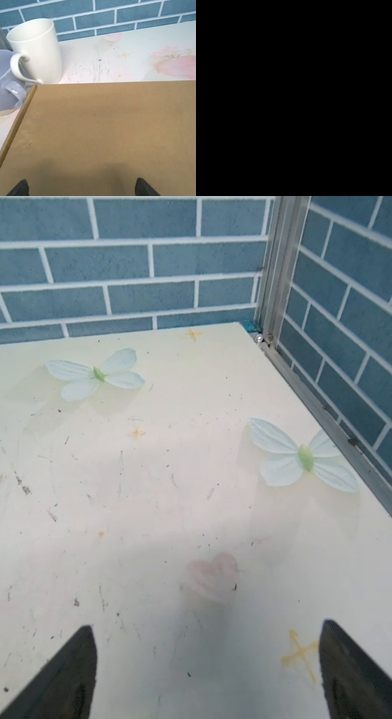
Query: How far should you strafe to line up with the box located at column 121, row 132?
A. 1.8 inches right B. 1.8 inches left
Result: A.
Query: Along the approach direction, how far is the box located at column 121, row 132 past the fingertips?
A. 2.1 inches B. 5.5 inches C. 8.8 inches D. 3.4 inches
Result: A.
